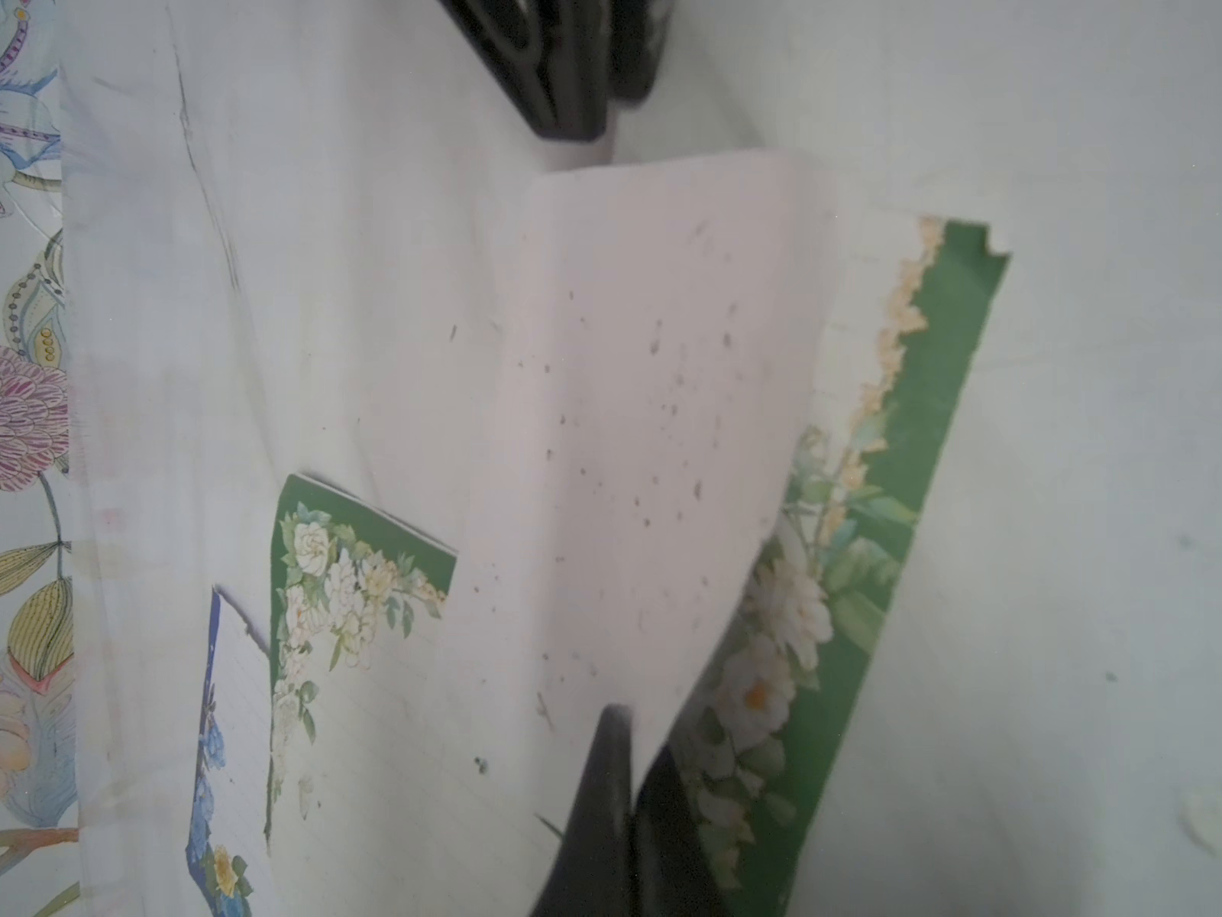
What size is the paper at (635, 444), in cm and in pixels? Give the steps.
Real span ≈ 12.4 cm
Opposite edges: (556, 822), (696, 159)
Span in pixels = sqrt((696 - 556)^2 + (822 - 159)^2) = 678 px
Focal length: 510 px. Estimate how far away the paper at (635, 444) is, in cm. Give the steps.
Depth = focal length * real span / span in pixels = 510 * 12.4 / 678 = 9.3 cm
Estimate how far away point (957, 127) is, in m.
0.069
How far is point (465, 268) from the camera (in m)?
0.123
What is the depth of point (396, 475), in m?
0.140
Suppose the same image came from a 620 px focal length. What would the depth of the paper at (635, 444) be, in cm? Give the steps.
Depth = focal length * real span / span in pixels = 620 * 12.4 / 678 = 11.3 cm
